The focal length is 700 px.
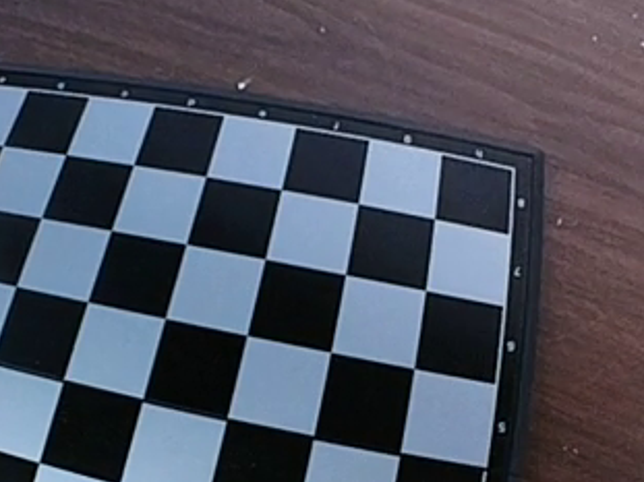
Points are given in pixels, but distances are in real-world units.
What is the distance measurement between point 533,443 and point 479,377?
0.04m

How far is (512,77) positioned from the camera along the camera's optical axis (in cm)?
34.0

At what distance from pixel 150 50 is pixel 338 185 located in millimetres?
126

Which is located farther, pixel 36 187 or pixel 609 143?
pixel 609 143

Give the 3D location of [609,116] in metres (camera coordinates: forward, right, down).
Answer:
(0.334, 0.146, -0.063)

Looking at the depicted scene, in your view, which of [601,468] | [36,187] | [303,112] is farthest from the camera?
[303,112]

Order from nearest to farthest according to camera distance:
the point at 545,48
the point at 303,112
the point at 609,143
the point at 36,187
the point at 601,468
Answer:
the point at 601,468 < the point at 36,187 < the point at 303,112 < the point at 609,143 < the point at 545,48

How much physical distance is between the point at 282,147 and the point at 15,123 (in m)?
0.12

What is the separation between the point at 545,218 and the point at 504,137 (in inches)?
1.74

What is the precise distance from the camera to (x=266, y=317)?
260mm

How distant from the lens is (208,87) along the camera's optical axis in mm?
326

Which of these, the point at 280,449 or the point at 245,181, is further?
the point at 245,181

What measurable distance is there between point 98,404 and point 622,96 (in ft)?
0.96

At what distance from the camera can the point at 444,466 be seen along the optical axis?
24.1 centimetres

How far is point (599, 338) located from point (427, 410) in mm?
89

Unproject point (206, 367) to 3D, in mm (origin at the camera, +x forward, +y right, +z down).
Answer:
(251, -42, 46)

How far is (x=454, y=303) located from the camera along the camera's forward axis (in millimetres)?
268

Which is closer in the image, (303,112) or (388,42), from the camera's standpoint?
(303,112)

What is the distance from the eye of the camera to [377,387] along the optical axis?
252 millimetres

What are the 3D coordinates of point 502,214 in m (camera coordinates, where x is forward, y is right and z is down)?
(0.287, 0.075, -0.011)

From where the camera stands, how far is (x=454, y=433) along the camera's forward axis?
24.6cm

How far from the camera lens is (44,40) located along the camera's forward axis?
33.6 cm

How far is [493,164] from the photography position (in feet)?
0.97
